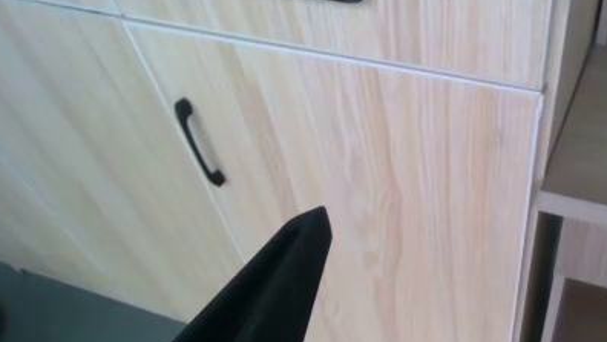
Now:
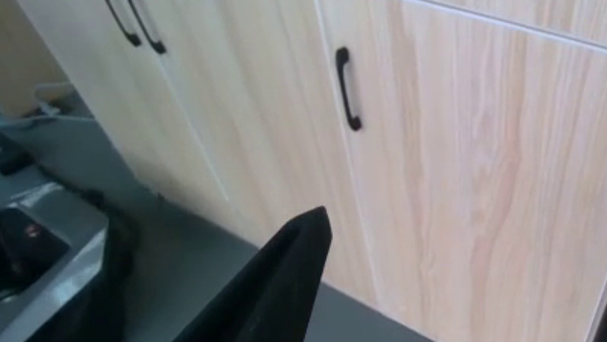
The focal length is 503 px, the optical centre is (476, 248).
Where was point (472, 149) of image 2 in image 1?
[349, 192]
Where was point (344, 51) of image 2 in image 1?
[184, 102]
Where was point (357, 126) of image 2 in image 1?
[220, 180]
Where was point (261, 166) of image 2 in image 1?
[128, 230]
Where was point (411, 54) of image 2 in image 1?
[259, 100]
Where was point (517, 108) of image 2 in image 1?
[385, 146]
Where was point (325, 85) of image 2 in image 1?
[174, 140]
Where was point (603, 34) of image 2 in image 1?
[456, 63]
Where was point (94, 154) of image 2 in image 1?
out of view
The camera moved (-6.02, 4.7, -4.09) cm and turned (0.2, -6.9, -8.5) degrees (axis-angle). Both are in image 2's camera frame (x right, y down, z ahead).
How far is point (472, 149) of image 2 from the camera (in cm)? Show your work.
Match in image 1: (349, 192)
Lens distortion: small
Without the rotation = (349, 192) rotated by (-0.2, 6.9, 8.5) degrees = (421, 182)
Parallax in x = 421 − 472 = -51 px
Pixels from centre = 421 − 476 = -55 px
Depth = (focal length × move right − pixels from centre × move ahead) / parallax = (503 × (-6.02) − (-55) × (-4.09)) / (-51) = (-3028.06 − 224.95) / (-51) = -3253.01 / (-51) = 63.8 cm
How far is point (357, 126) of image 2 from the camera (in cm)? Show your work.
Match in image 1: (220, 180)
Lens distortion: small
Without the rotation = (220, 180) rotated by (-0.2, 6.9, 8.5) degrees = (304, 154)
Parallax in x = 304 − 357 = -53 px
Pixels from centre = 304 − 476 = -172 px
Depth = (focal length × move right − pixels from centre × move ahead) / parallax = (503 × (-6.02) − (-172) × (-4.09)) / (-53) = (-3028.06 − 703.48) / (-53) = -3731.54 / (-53) = 70.4 cm
